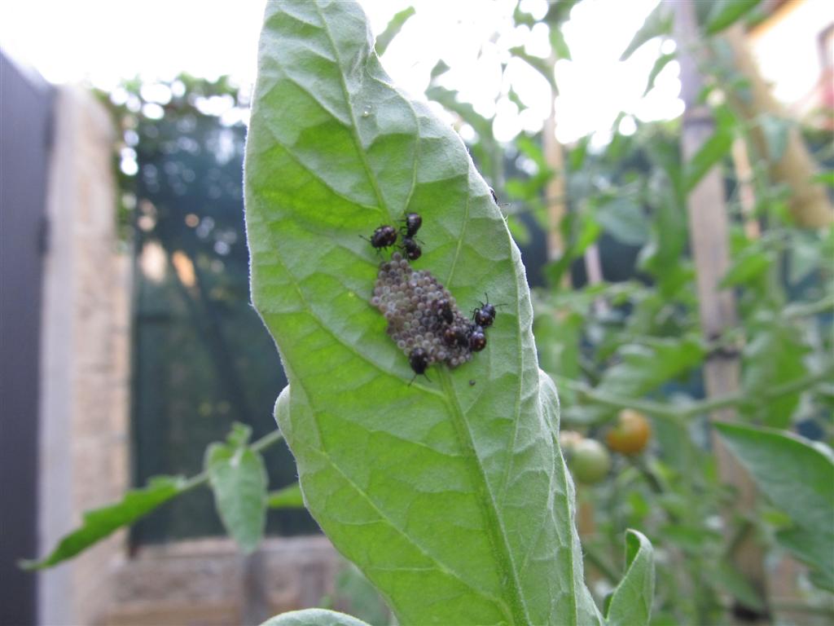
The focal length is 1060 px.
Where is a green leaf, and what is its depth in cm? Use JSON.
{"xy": [112, 519], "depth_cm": 26.2}
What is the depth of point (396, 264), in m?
0.18
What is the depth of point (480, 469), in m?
0.17
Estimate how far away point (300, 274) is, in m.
0.17
